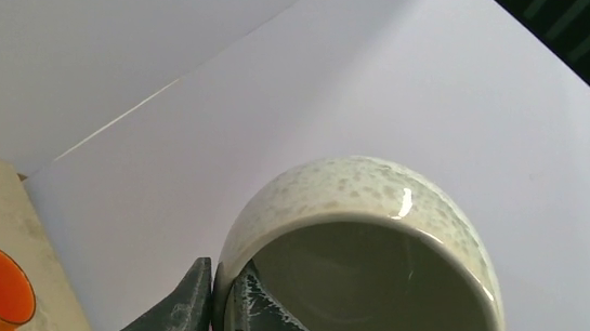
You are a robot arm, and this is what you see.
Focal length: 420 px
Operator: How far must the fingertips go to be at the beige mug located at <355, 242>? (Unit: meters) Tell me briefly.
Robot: About 0.052m straight-line.
